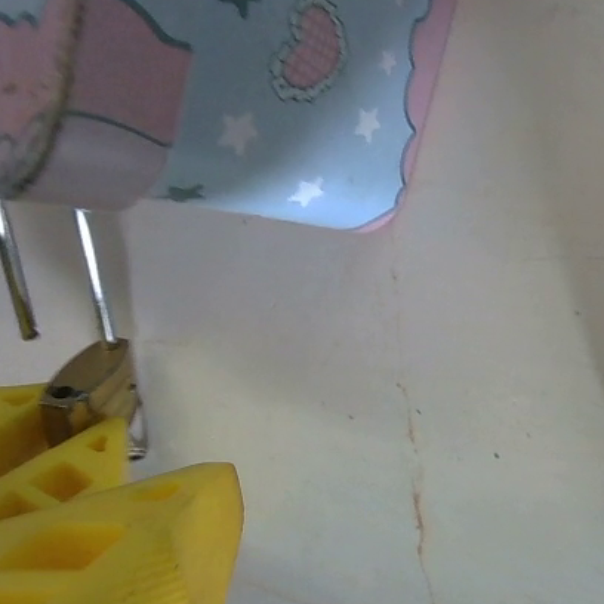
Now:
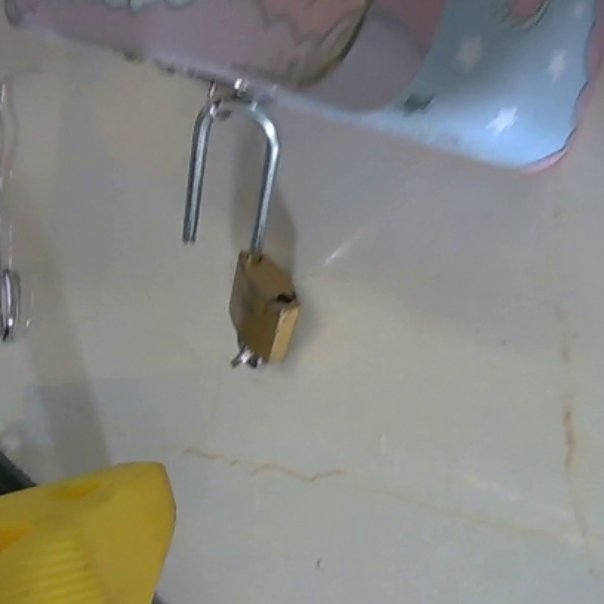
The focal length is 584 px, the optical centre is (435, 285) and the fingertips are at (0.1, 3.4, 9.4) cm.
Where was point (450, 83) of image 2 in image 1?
[221, 167]
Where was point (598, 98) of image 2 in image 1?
[431, 150]
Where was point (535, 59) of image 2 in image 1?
[336, 124]
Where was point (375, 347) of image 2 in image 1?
[224, 423]
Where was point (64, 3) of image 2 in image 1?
out of view
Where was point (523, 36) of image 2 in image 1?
[312, 103]
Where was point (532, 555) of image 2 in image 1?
out of view
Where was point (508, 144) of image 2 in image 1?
[325, 211]
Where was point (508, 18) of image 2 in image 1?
[287, 87]
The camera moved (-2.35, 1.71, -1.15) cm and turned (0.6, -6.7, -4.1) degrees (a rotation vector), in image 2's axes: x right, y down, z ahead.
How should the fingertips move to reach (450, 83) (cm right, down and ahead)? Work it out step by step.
Same point in image 1: (221, 167)
Lens distortion: small
Corrected for the turn = (221, 167) rotated by (-0.6, 6.7, 4.1) degrees = (304, 165)
Disparity in x = 304 - 450 = -146 px
Pixels from centre = 304 - 435 = -131 px
Depth = (focal length · move right - pixels from centre · move ahead) / disparity = (584 · (-2.35) - (-131) · (-1.15)) / (-146) = (-1372.4 - 150.65) / (-146) = -1523.05 / (-146) = 10.4 cm
Right of the camera = (x - centre x) · depth / focal length = (450 - 435) · 10.4 / 584 = 0.3 cm
Down from the camera = (y - centre y) · depth / focal length = (83 - 285) · 10.4 / 584 = -3.6 cm
Offset = (right, down, depth) - fingertips = (0.3, -3.6, 10.4) - (0.1, 3.4, 9.4) = (0.2, -7.0, 1.0) cm
Between the fingers? no
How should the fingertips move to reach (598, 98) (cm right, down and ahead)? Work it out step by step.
Same point in image 1: (431, 150)
Lens distortion: small
Corrected for the turn = (431, 150) rotated by (-0.6, 6.7, 4.1) degrees = (509, 158)
Disparity in x = 509 - 598 = -89 px
Pixels from centre = 509 - 435 = 74 px
Depth = (focal length · move right - pixels from centre · move ahead) / disparity = (584 · (-2.35) - 74 · (-1.15)) / (-89) = (-1372.4 - (-85.1)) / (-89) = -1287.3 / (-89) = 14.5 cm
Right of the camera = (x - centre x) · depth / focal length = (598 - 435) · 14.5 / 584 = 4.0 cm
Down from the camera = (y - centre y) · depth / focal length = (98 - 285) · 14.5 / 584 = -4.6 cm
Offset = (right, down, depth) - fingertips = (4.0, -4.6, 14.5) - (0.1, 3.4, 9.4) = (3.9, -8.0, 5.1) cm
Between the fingers? no
